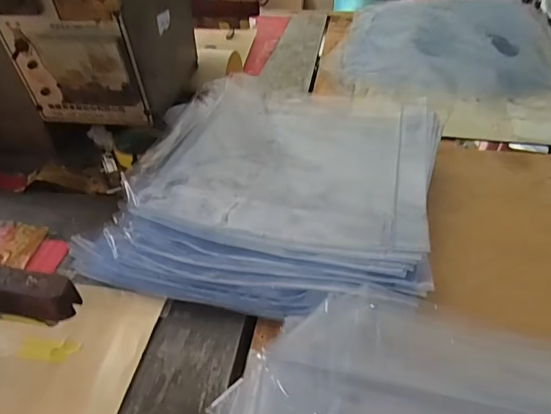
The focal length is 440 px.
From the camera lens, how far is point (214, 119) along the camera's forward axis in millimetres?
566

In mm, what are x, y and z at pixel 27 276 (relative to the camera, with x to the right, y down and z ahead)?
(-194, 54, 337)

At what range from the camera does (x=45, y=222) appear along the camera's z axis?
1.696 ft

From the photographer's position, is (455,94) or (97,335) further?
(455,94)

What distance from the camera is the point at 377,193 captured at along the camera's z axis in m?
0.470

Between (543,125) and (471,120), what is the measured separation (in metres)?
0.101

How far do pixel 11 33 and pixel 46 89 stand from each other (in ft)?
0.239

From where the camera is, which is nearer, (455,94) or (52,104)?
(52,104)

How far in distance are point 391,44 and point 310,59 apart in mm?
167

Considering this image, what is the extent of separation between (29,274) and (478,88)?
27.15 inches

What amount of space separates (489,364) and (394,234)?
0.148m

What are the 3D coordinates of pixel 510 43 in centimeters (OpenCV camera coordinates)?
(42.1, -29.4, 79.5)

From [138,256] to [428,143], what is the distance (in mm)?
346

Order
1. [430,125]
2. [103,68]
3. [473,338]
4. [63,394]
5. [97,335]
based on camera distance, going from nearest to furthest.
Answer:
[473,338] → [63,394] → [97,335] → [103,68] → [430,125]

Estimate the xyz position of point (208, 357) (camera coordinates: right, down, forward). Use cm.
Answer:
(-5.9, 13.2, 38.4)

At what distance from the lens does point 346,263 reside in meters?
0.385

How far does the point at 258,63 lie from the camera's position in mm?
834

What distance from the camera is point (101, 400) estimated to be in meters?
0.351

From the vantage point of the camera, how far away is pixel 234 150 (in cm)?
52.9

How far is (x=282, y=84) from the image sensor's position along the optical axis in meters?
0.771

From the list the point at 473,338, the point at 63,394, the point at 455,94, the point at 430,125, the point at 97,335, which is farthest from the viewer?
the point at 455,94

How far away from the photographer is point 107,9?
1.420 ft

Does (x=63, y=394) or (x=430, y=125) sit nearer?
(x=63, y=394)
